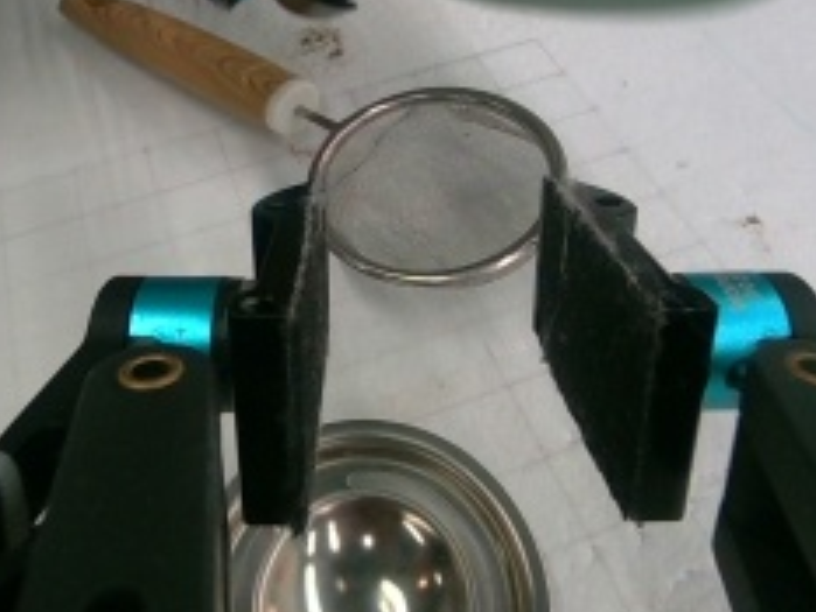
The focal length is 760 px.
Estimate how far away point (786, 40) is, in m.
0.269
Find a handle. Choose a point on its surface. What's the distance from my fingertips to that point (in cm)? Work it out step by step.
Where the fingertips would meet: pixel (418, 259), depth ≈ 11.2 cm
Handle: pixel (173, 50), depth ≈ 25.2 cm
Forward = object depth - fingertip depth = 25.2 - 11.2 = 14.0 cm
Right of the fingertips ≈ -7.0 cm
Down from the fingertips ≈ -6.1 cm
Straight-line distance = √(forward² + right² + down²) = √(14.0² + (-7.0)² + (-6.1)²) = 16.8 cm
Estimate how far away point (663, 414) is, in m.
0.072
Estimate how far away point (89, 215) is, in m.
0.236
